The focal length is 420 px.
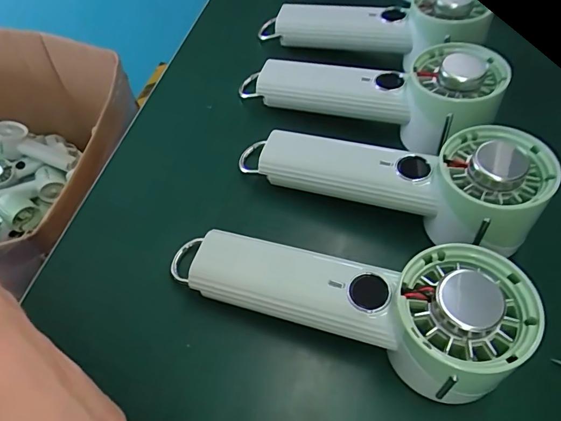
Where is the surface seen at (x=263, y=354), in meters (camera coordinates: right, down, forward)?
(-0.012, 0.095, 0.280)

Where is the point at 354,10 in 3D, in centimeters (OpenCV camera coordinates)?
(6.4, -17.3, 36.7)

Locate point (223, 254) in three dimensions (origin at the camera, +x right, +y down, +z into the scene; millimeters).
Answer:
(-34, 26, 251)

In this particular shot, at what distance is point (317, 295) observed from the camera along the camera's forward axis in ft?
0.74

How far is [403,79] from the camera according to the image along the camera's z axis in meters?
0.31

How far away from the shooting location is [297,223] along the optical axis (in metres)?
0.31

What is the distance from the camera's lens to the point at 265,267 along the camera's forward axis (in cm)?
24.2

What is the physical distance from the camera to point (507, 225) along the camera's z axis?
0.785 ft

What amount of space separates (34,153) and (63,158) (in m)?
0.06

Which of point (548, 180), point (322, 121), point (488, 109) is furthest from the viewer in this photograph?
point (322, 121)

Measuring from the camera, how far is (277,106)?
0.34 metres

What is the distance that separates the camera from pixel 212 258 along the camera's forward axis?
0.819 feet

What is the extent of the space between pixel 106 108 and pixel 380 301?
78.4 cm

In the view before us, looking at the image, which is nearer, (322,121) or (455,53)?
(455,53)

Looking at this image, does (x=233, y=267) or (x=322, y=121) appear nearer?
(x=233, y=267)

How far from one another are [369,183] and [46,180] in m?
0.92

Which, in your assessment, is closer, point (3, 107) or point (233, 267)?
point (233, 267)

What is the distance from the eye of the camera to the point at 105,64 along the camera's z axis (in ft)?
2.98

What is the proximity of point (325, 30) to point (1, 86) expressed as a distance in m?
0.99

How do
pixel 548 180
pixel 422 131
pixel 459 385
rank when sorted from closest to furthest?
1. pixel 459 385
2. pixel 548 180
3. pixel 422 131

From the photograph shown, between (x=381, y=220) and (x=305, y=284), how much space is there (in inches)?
3.40

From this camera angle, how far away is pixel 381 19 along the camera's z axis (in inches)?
13.67

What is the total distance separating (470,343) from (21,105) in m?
1.19
